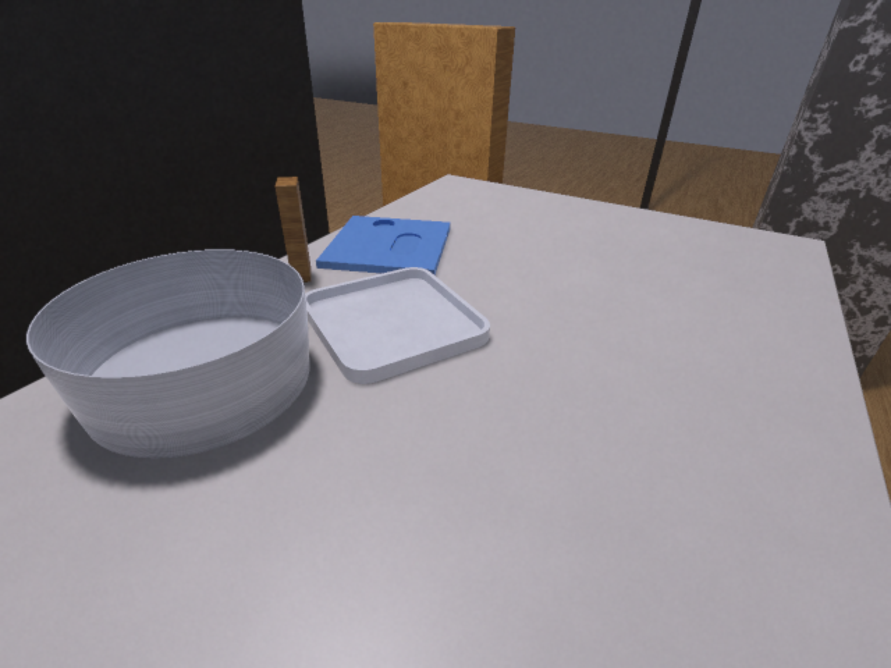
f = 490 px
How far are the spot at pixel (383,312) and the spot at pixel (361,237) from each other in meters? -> 0.177 m.
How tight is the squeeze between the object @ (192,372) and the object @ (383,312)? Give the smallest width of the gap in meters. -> 0.015 m.
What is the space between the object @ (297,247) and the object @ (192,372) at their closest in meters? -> 0.079 m.
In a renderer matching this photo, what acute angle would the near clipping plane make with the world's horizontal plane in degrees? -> 56°.
